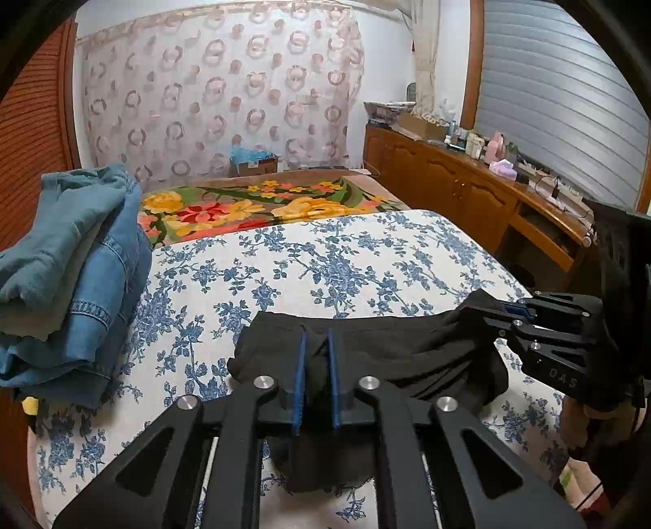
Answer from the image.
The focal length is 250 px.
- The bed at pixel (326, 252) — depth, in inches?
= 12.9
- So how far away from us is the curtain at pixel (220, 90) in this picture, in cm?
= 134.1
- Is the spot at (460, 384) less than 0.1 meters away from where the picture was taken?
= no
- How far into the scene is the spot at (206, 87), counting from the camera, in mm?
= 1287
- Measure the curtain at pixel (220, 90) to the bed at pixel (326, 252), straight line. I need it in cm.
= 178.7
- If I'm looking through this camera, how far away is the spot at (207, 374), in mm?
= 187
